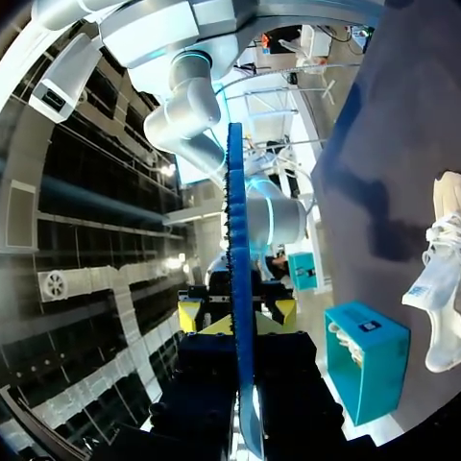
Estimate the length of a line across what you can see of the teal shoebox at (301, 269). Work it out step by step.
True span ≈ 30.3 cm
Edges: (299, 252), (305, 289)
Span in pixels = √((305 - 299)² + (289 - 252)²) = 37 px
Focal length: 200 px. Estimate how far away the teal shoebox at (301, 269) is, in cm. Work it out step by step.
Depth = focal length · true span / span in pixels = 200 · 30.3 / 37 = 163.8 cm
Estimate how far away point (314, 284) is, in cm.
152.9
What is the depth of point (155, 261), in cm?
658.0
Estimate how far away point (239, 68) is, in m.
2.236
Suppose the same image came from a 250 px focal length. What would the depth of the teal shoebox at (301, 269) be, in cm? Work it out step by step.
Depth = focal length · true span / span in pixels = 250 · 30.3 / 37 = 204.7 cm
